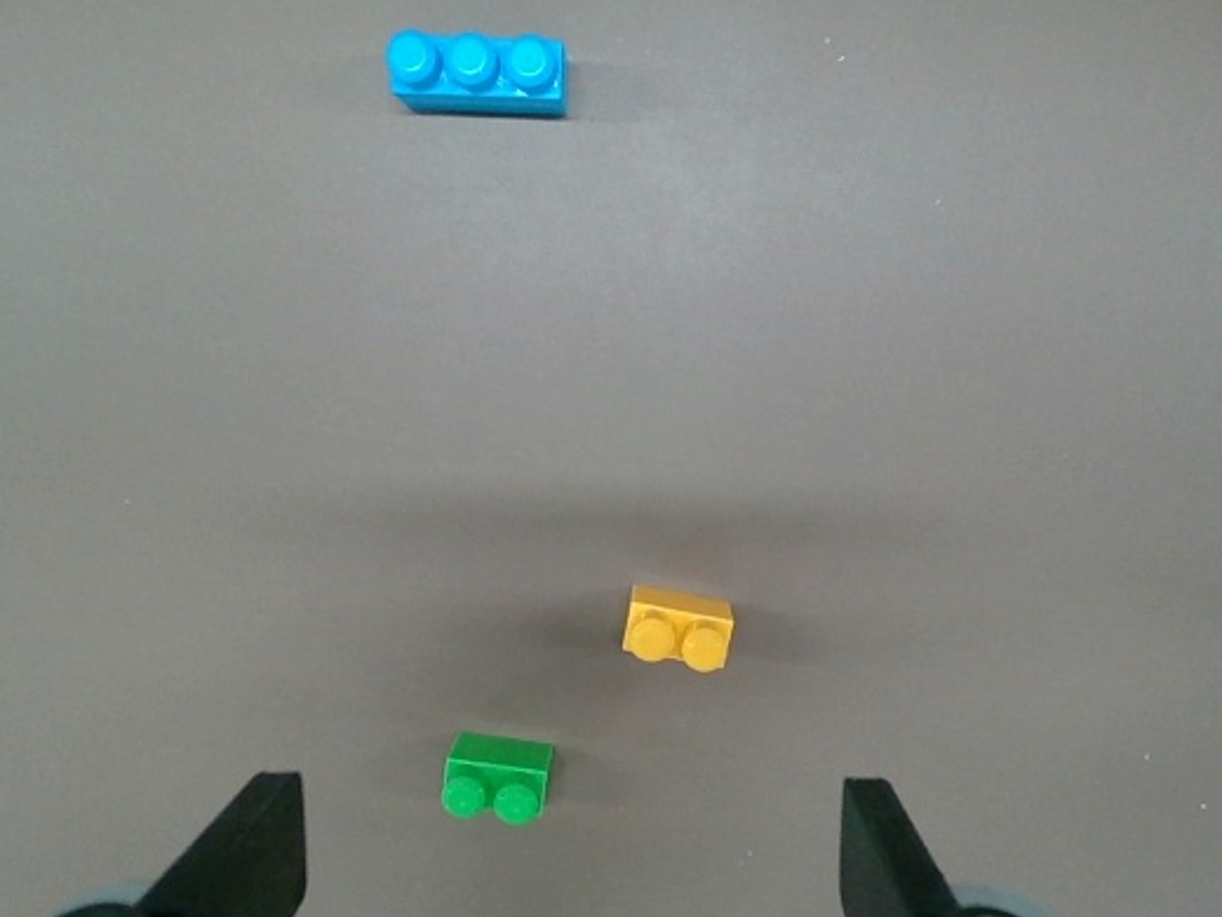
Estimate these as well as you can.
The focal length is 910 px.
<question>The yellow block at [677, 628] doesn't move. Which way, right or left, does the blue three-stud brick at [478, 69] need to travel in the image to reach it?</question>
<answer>Right</answer>
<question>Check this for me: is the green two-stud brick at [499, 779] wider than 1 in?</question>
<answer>Yep</answer>
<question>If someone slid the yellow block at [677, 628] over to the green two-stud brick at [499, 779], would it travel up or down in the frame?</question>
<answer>Down</answer>
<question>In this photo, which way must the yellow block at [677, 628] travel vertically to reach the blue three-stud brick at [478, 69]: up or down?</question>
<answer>Up</answer>
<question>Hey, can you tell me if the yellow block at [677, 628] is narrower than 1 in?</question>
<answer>Nope</answer>
